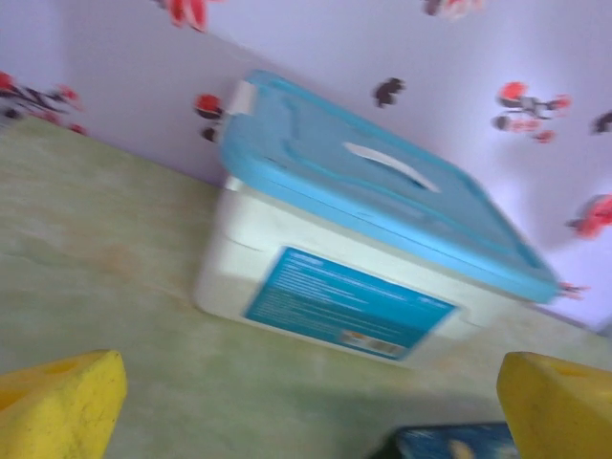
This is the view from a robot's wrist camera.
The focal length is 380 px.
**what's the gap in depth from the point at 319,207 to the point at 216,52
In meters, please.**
Just about 0.187 m.

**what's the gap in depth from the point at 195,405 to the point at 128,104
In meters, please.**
Just about 0.188 m.

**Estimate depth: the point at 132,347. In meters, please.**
I'd say 0.303 m.

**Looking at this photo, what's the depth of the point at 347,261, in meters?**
I'd estimate 0.313 m.

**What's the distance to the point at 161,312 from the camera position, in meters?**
Depth: 0.342 m.

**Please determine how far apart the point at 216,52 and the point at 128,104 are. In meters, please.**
0.134 m or so.

